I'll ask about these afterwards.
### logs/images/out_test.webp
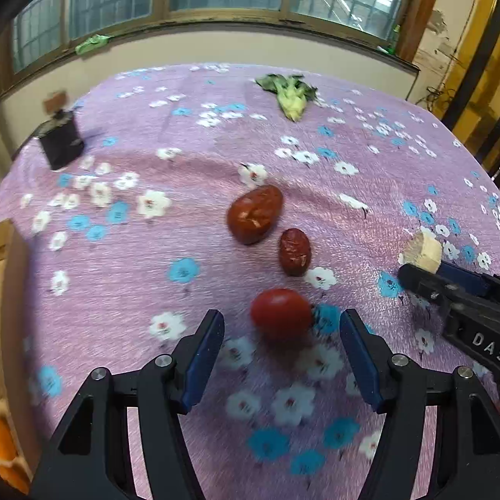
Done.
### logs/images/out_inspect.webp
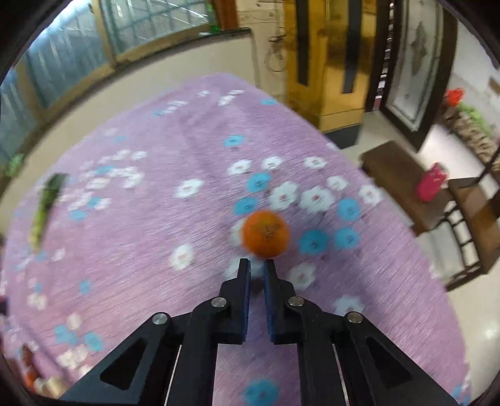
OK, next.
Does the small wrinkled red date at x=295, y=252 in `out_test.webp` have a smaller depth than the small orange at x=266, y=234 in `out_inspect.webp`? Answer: nope
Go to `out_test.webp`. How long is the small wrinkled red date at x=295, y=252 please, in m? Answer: around 0.032 m
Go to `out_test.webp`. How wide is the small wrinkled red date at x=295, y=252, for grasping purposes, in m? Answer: around 0.022 m
